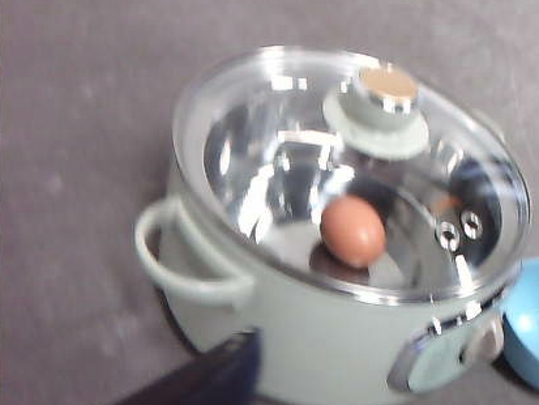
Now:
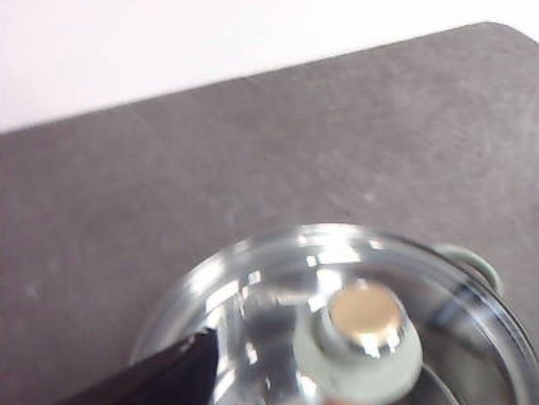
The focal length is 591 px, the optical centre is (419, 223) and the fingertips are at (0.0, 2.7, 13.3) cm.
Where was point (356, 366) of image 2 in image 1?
[373, 128]
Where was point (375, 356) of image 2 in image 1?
[390, 112]
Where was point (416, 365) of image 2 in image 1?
[422, 142]
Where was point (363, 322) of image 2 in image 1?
[386, 89]
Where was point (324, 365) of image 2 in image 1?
[347, 124]
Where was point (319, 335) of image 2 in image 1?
[346, 101]
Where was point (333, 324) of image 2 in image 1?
[361, 84]
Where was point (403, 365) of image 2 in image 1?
[409, 138]
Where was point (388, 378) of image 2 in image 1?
[395, 143]
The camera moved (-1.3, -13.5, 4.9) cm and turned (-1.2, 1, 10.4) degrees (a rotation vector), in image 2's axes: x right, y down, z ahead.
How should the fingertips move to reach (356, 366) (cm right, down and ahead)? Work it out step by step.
In image 1: (373, 128)
Lens distortion: small
With the camera's turn undone = (373, 128) rotated by (1.2, -1, -10.4) degrees = (345, 126)
Shift in y = 126 − 366 = -240 px
Pixels from centre = 126 − 223 = -97 px
Depth = (focal length × move down − pixels from centre × move ahead) ÷ shift = (591 × (-13.5) − (-97) × 4.9) ÷ (-240) = (-7978.5 − (-475.3)) ÷ (-240) = -7503.2 ÷ (-240) = 31.3 cm
Right of the camera = (x − centre x) × depth ÷ focal length = (356 − 419) × 31.3 ÷ 591 = -3.3 cm
Down from the camera = (y − centre y) × depth ÷ focal length = (366 − 223) × 31.3 ÷ 591 = 7.6 cm
From the fingertips = (right, down, depth) − fingertips = (-3.3, 7.6, 31.3) − (0.0, 2.7, 13.3) = (-3.3, 4.9, 18.0) cm
Between the fingers? no
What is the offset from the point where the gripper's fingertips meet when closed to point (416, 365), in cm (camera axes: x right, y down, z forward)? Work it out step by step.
In image 1: (422, 142)
Lens distortion: small
With the camera's turn undone = (422, 142) rotated by (1.2, -1, -10.4) degrees = (396, 131)
Shift in y = 131 − 365 = -234 px
Pixels from centre = 131 − 223 = -92 px
Depth = (focal length × move down − pixels from centre × move ahead) ÷ shift = (591 × (-13.5) − (-92) × 4.9) ÷ (-234) = (-7978.5 − (-450.8)) ÷ (-234) = -7527.7 ÷ (-234) = 32.2 cm
Right of the camera = (x − centre x) × depth ÷ focal length = (416 − 419) × 32.2 ÷ 591 = -0.2 cm
Down from the camera = (y − centre y) × depth ÷ focal length = (365 − 223) × 32.2 ÷ 591 = 7.7 cm
From the fingertips = (right, down, depth) − fingertips = (-0.2, 7.7, 32.2) − (0.0, 2.7, 13.3) = (-0.2, 5.0, 18.9) cm
Between the fingers? no
